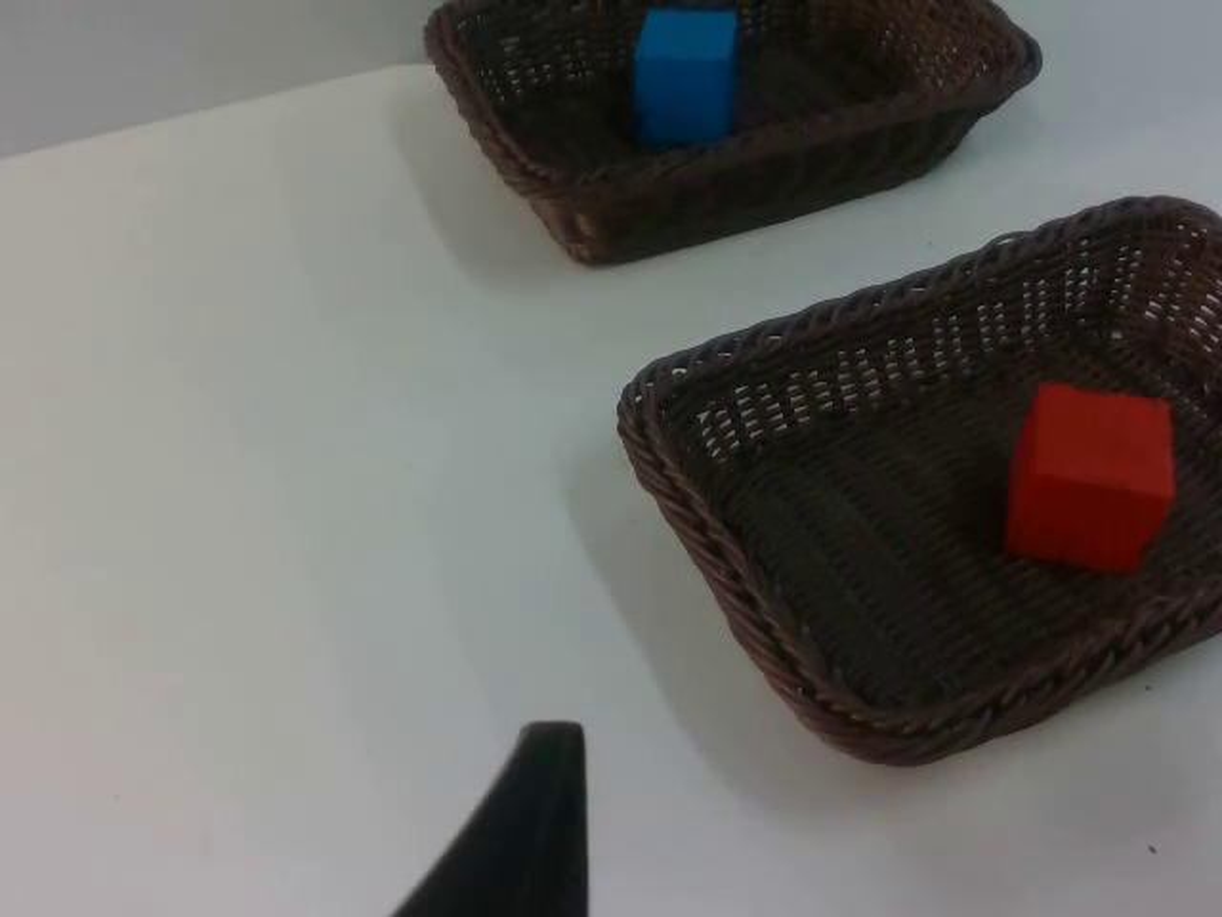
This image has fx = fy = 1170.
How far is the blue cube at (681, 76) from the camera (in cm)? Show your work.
Physical size ≈ 5.3 cm
Edges: (635, 75), (738, 79)
Size in the image = √((738 - 635)² + (79 - 75)²) = 103 px
Distance from the camera = focal length × physical size / size in the image = 1170 × 5.3 / 103 = 60.2 cm
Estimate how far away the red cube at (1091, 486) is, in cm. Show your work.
Physical size ≈ 6.7 cm
Edges: (1079, 566), (1107, 394)
Size in the image = √((1107 - 1079)² + (566 - 394)²) = 174 px
Distance from the camera = focal length × physical size / size in the image = 1170 × 6.7 / 174 = 45.1 cm
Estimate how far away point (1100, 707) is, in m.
0.437
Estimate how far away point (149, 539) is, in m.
0.497
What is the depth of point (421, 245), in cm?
62.2
